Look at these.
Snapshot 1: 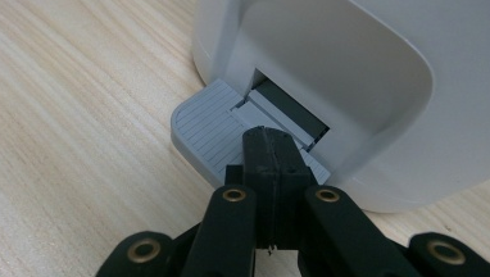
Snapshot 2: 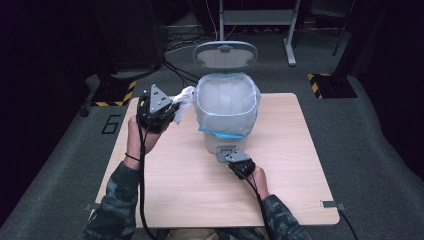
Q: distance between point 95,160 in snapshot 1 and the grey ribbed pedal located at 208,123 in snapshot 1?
0.048 metres
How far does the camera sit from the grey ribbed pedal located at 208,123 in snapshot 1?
0.122 metres
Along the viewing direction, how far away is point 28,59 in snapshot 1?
0.127 metres
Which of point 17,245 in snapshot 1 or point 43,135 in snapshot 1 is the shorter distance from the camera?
Point 17,245 in snapshot 1
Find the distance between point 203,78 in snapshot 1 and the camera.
0.144 metres
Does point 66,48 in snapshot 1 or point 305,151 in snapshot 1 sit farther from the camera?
Point 66,48 in snapshot 1
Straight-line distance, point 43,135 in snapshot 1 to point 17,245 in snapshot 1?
0.042 metres
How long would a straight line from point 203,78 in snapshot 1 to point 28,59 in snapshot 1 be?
0.082 metres
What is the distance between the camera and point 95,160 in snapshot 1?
0.109 metres
